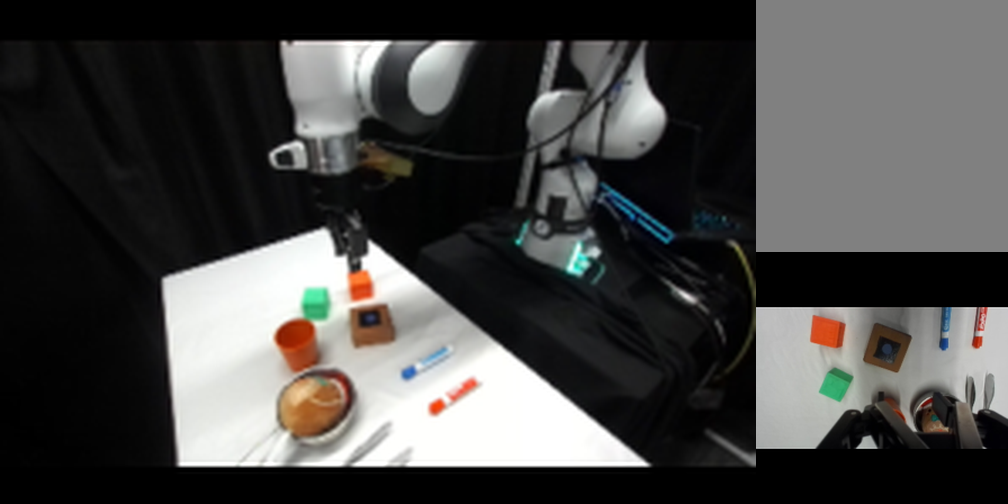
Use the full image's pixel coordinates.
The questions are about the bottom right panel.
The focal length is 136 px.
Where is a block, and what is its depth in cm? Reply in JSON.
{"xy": [888, 348], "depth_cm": 31.5}
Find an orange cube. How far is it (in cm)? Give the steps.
Position in the image: (827, 331)
Edge pixels: (824, 344), (830, 319)
Span in pixels = √((830 - 824)² + (344 - 319)²) = 26 px
Real span ≈ 5.4 cm
Distance = focal length × real span / span in pixels = 136 × 5.4 / 26 = 28.2 cm
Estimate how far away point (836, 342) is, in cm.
29.6
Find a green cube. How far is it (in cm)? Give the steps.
Position in the image: (835, 384)
Edge pixels: (824, 378), (847, 389)
Span in pixels = √((847 - 824)² + (389 - 378)²) = 25 px
Real span ≈ 5.7 cm
Distance = focal length × real span / span in pixels = 136 × 5.7 / 25 = 31.0 cm
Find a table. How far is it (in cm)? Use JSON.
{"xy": [790, 398], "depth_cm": 38.4}
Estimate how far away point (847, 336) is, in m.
0.341
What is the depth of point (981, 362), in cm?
36.7
